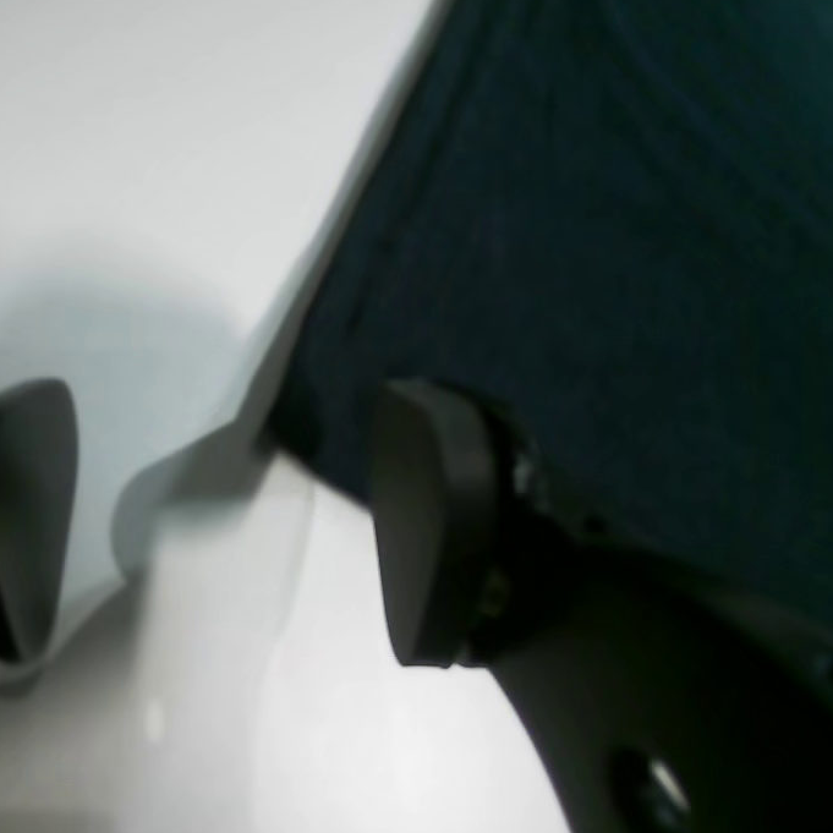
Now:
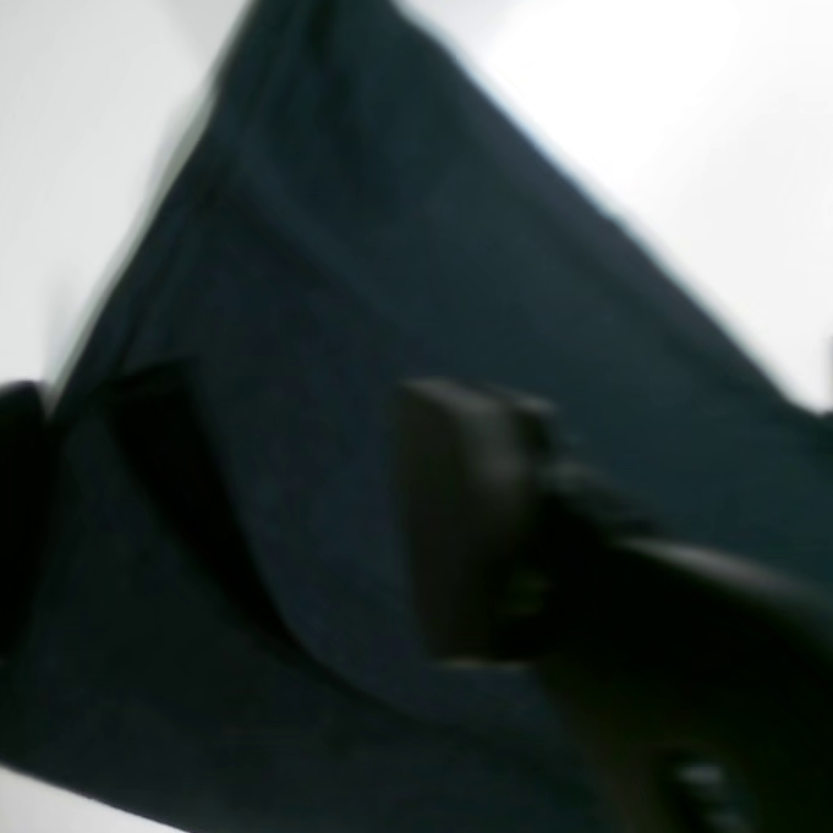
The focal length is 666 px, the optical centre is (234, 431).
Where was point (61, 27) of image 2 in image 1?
out of view
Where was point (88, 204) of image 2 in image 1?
out of view
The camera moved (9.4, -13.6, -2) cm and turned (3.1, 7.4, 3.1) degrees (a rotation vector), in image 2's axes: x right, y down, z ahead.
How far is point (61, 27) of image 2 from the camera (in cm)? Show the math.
Match in image 1: out of view, so can't triangulate
Estimated depth ≈ 21.5 cm
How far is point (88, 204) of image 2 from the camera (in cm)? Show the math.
Match in image 1: out of view, so can't triangulate
Estimated depth ≈ 21.2 cm
